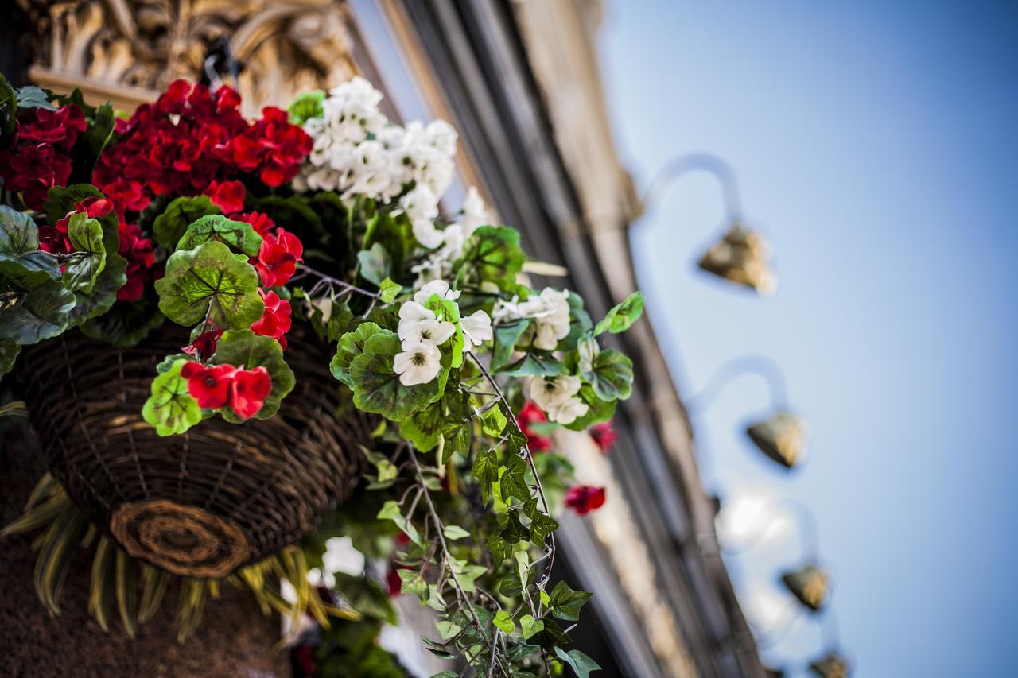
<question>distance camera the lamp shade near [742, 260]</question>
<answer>Maybe 347.7 centimetres.</answer>
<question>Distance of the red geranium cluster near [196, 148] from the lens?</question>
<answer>About 105.8 centimetres from the camera.</answer>
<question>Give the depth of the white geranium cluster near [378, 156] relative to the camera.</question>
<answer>It's 114.9 centimetres away.</answer>
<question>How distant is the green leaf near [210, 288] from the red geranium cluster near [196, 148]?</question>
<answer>25.6 centimetres or so.</answer>
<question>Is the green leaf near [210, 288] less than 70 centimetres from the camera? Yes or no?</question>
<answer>no</answer>
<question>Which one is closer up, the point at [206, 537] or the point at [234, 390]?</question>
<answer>The closer one is the point at [234, 390].</answer>
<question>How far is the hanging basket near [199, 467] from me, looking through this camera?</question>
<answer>Maybe 103.5 centimetres.</answer>
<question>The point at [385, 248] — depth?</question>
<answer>Somewhere near 111.9 centimetres.</answer>
